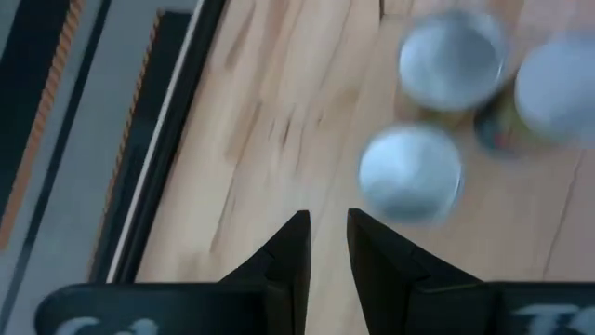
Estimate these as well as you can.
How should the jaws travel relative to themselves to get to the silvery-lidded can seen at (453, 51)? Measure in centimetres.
9.1 cm to the right, 6.2 cm up, 11.8 cm forward
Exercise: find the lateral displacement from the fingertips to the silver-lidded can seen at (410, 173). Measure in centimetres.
6.2 cm to the right
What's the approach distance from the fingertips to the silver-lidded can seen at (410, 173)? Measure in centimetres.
8.9 cm
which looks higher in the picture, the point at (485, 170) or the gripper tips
the point at (485, 170)
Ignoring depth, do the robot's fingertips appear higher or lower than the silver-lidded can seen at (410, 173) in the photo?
lower
